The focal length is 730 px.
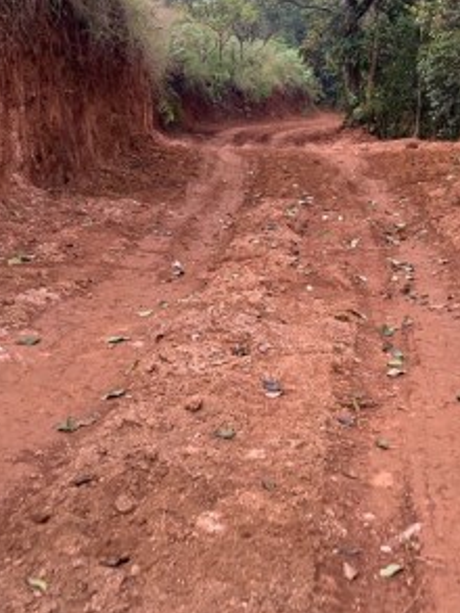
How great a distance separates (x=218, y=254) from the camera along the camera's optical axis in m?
6.99

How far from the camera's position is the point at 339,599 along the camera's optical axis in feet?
8.01

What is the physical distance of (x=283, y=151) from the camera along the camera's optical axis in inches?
536

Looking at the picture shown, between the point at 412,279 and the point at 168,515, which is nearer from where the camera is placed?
the point at 168,515

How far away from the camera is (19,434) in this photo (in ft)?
12.0

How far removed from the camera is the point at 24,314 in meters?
5.31

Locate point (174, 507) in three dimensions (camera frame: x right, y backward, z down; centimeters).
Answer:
(-22, -294, 82)

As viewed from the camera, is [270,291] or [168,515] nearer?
[168,515]

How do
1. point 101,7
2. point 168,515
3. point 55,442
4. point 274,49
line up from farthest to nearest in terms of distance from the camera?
point 274,49, point 101,7, point 55,442, point 168,515

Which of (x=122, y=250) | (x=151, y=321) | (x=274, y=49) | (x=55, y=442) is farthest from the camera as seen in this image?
(x=274, y=49)

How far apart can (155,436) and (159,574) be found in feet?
3.20

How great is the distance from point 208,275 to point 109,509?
353 centimetres

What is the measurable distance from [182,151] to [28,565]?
1135 cm

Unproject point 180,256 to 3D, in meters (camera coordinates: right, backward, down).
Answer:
(-0.46, -7.04, -0.46)

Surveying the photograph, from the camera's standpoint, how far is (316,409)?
12.2 feet

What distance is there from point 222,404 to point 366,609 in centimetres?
153

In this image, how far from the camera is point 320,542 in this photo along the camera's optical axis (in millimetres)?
2705

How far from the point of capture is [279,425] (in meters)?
3.54

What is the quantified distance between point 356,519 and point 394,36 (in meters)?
17.2

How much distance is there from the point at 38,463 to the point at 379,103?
16.4 metres

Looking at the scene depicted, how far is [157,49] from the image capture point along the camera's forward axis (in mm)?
13062

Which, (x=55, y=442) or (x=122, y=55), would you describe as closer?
(x=55, y=442)

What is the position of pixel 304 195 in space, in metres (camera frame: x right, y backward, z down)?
(0.97, -9.57, -1.42)
